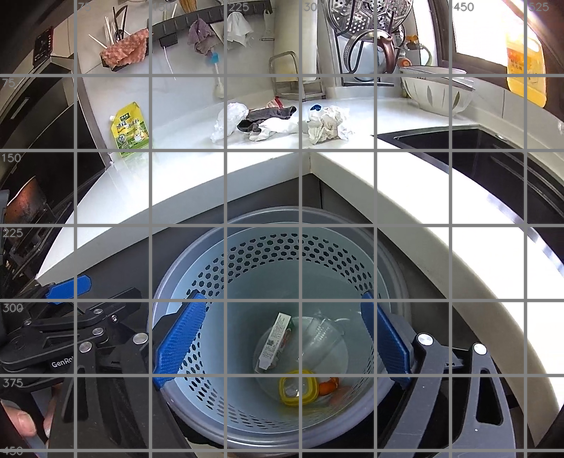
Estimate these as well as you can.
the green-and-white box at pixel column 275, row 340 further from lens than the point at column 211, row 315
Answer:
yes
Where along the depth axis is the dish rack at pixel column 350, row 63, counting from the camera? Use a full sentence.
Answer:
The dish rack at pixel column 350, row 63 appears at a camera distance of 41.3 cm.
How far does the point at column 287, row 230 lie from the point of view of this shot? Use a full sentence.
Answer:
The camera sees the point at column 287, row 230 at a depth of 28.5 cm.
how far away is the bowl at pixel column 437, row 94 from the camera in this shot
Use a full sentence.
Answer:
From the lens, the bowl at pixel column 437, row 94 is about 30.9 cm away.
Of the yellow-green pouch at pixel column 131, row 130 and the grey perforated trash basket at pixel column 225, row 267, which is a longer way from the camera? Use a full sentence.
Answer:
Of the yellow-green pouch at pixel column 131, row 130 and the grey perforated trash basket at pixel column 225, row 267, the camera is farther from the yellow-green pouch.
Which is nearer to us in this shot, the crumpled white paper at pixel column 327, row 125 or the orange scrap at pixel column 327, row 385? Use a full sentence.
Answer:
Of the crumpled white paper at pixel column 327, row 125 and the orange scrap at pixel column 327, row 385, the lower depth value goes to the crumpled white paper.
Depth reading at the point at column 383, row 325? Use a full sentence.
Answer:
The estimated depth of the point at column 383, row 325 from the camera is 8.2 cm.
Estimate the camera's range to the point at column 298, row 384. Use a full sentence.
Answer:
By my estimate, the point at column 298, row 384 is 32.3 cm from the camera.
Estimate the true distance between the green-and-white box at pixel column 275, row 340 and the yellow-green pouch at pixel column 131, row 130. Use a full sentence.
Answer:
The green-and-white box at pixel column 275, row 340 and the yellow-green pouch at pixel column 131, row 130 are 77.9 cm apart.
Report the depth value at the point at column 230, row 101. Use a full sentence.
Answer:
The point at column 230, row 101 sits 64.0 cm from the camera.
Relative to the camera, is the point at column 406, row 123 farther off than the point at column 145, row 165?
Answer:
no
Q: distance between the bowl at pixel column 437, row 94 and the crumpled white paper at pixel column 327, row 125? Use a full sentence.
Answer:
The distance from the bowl at pixel column 437, row 94 to the crumpled white paper at pixel column 327, row 125 is 35.5 cm.
